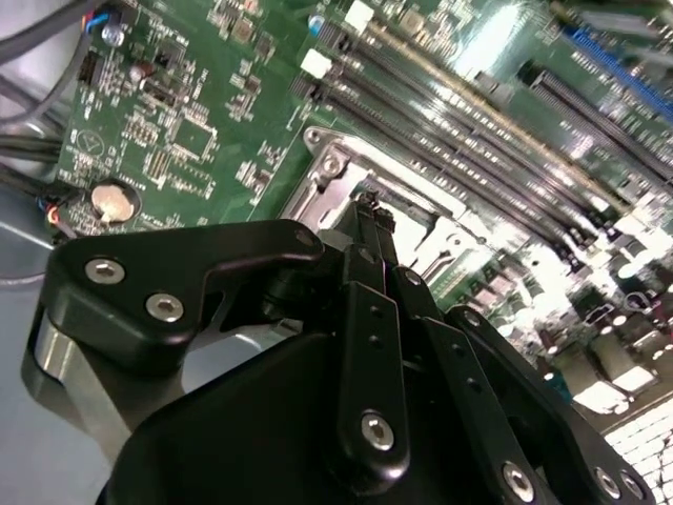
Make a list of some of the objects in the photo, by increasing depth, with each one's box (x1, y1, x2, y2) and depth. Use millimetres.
1. black cable: [0, 0, 104, 65], 131 mm
2. black cable: [0, 32, 91, 128], 140 mm
3. blue connector slot: [563, 26, 673, 124], 151 mm
4. black RAM slot: [518, 62, 673, 195], 153 mm
5. black RAM slot: [320, 89, 566, 249], 167 mm
6. green motherboard: [58, 0, 673, 309], 177 mm
7. black RAM slot: [341, 68, 576, 230], 181 mm
8. black cable: [0, 163, 84, 206], 192 mm
9. black cable: [0, 134, 62, 153], 199 mm
10. black cable: [0, 146, 59, 164], 202 mm

